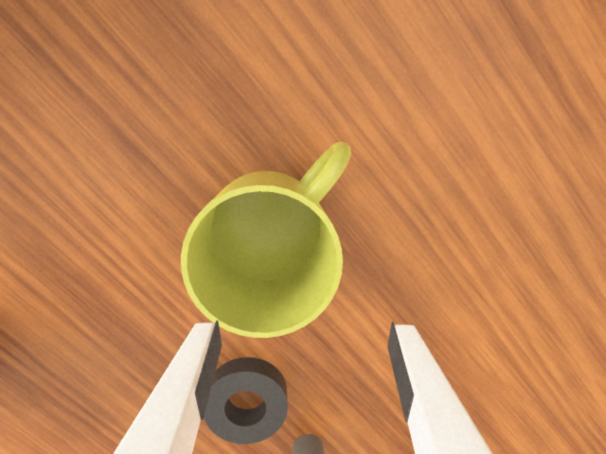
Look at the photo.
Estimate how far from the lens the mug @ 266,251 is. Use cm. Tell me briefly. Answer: Its depth is about 27.1 centimeters.
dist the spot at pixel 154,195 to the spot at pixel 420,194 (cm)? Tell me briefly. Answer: approx 19.2 centimeters
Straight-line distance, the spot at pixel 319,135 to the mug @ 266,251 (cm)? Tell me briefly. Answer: Approximately 9.1 centimeters.
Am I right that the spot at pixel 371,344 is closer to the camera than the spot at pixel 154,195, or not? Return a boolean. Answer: false
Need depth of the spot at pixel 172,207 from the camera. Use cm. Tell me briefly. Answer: 26.3 centimeters from the camera.
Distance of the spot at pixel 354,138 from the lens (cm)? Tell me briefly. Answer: Approximately 26.0 centimeters.
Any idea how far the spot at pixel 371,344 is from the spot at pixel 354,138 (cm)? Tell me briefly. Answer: roughly 16.4 centimeters
